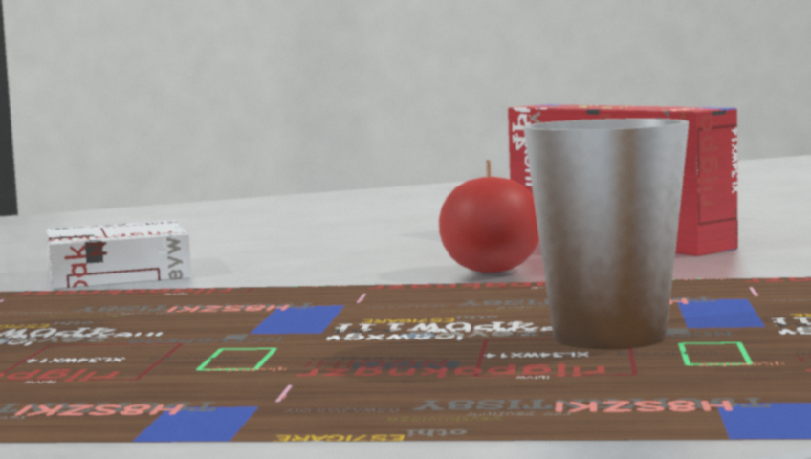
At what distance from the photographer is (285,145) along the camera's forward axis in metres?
3.112

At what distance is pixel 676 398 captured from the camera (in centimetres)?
53.4

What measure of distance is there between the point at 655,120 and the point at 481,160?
260.3 cm

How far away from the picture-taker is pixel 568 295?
0.623 m

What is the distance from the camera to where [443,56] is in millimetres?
3197

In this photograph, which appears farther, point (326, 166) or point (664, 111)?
point (326, 166)

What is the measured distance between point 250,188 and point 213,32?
0.344 metres

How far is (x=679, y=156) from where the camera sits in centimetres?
61.6

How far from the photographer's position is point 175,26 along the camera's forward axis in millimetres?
3011

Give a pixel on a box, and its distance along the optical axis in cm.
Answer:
[118,253], 84.6 cm

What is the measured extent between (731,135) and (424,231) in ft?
0.814

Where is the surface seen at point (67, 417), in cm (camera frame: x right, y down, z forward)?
(-12.8, 7.1, 54.0)

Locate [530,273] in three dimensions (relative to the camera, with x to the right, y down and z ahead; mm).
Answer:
(73, 26, 828)

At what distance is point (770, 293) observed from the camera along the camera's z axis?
0.737 metres

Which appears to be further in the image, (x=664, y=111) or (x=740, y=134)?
(x=740, y=134)

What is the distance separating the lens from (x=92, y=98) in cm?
297.7

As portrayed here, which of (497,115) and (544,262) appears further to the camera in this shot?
(497,115)

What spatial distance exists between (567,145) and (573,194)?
2.1 centimetres
